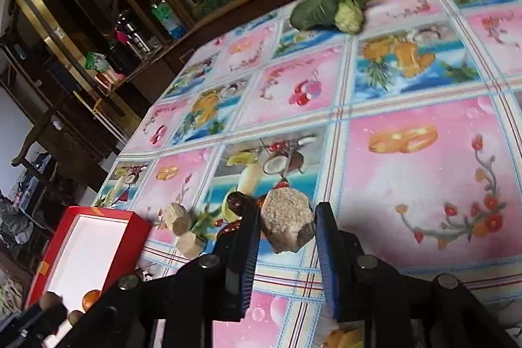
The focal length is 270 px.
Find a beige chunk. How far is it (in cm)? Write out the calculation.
Location: (287, 214)
Edge pixels: (282, 187), (292, 251)
Size in pixels = √((292 − 282)² + (251 − 187)²) = 65 px
Physical size ≈ 3.0 cm
Distance from the camera = focal length × physical size / size in pixels = 270 × 3.0 / 65 = 12.5 cm
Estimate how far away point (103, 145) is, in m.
2.983
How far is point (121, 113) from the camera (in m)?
2.014
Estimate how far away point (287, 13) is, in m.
0.480
